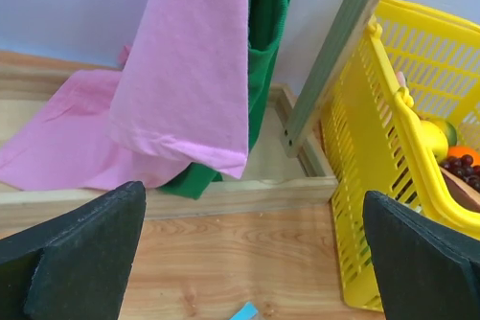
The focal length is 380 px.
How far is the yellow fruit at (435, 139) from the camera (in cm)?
59.2
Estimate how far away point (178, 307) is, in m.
0.411
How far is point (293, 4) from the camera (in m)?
0.643
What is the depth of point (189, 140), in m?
0.287
